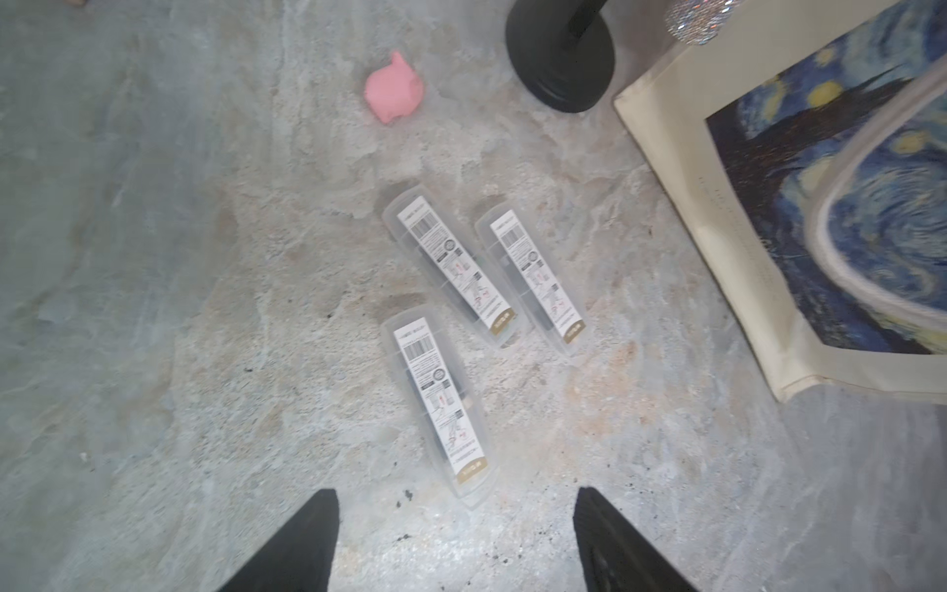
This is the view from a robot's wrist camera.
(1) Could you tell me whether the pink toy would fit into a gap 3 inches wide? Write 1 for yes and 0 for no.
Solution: 1
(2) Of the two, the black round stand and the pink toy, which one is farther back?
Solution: The black round stand
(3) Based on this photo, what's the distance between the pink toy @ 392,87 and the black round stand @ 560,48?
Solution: 6.6 inches
